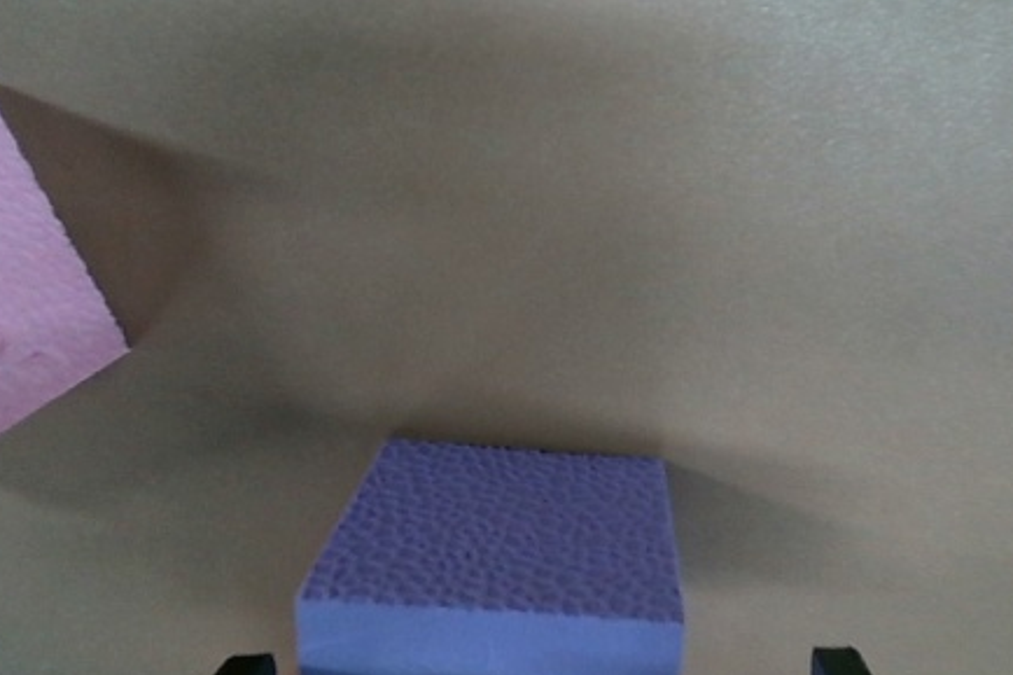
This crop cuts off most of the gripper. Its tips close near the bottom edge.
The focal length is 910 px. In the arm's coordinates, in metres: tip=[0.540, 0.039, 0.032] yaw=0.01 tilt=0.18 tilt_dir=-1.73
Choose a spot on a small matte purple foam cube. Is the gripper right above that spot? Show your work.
Small matte purple foam cube: at (493, 601)
Spot straight below the gripper: (545, 666)
Gap right in the picture ≈ -0.006 m
Gap up in the picture ≈ 0.025 m
Picture right, in the arm's axes = (cos(yaw), sin(yaw)) = (cos(0.01), sin(0.01)) = (1.000, 0.010)
Picture up, in the arm's axes = (-sin(yaw), cos(yaw)) = (-0.010, 1.000)
Move = gap right × picture right + gap up × picture up = -0.006 × (1.000, 0.010) + 0.025 × (-0.010, 1.000) = (-0.006, 0.025) m
Target = tip + move = (0.540, 0.039) + (-0.006, 0.025) = (0.534, 0.064) m
Length of the move = √((-0.006)² + 0.025²) = 0.026 m
Lined up (within 0.02 m)? 0.026 ≥ 0.02, so no
